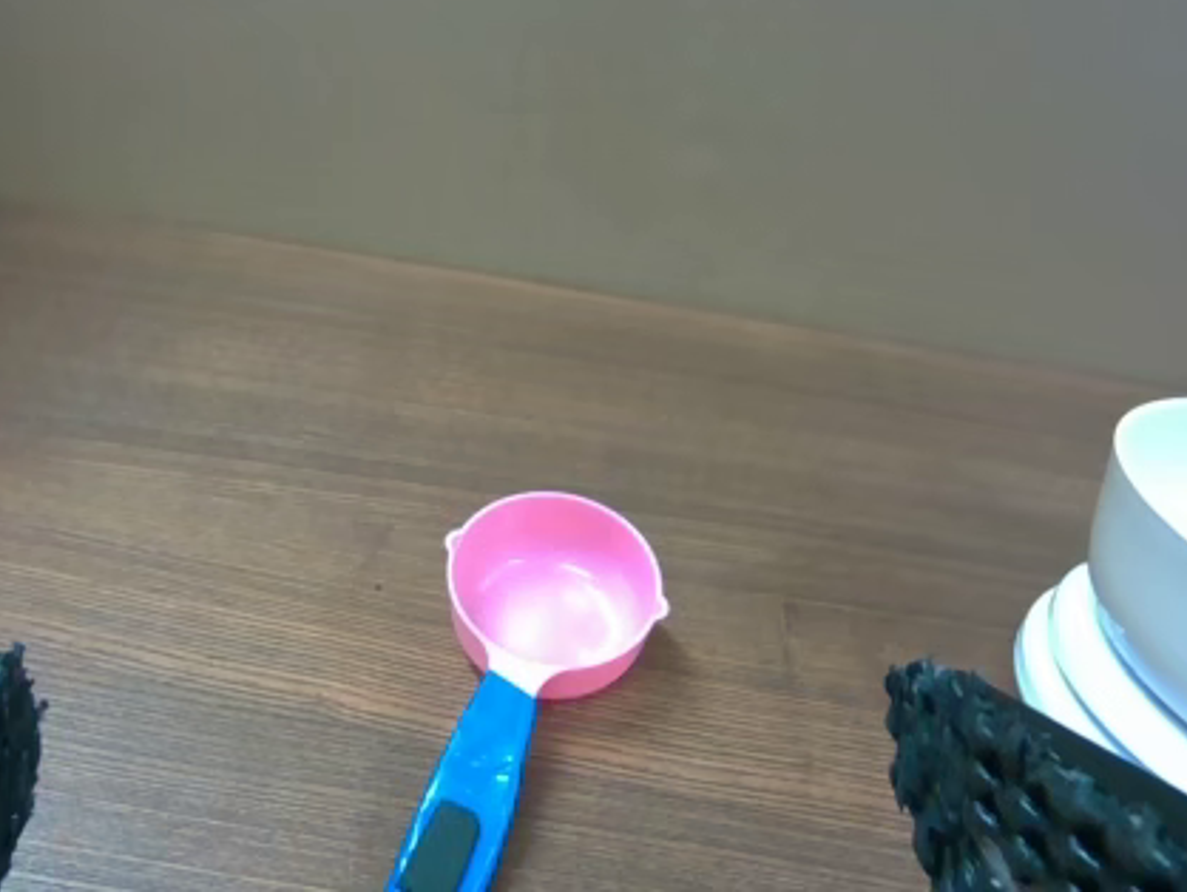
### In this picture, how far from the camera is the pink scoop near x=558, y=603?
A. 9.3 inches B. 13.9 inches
B

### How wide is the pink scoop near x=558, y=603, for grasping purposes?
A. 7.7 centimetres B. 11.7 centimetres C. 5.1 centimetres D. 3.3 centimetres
A

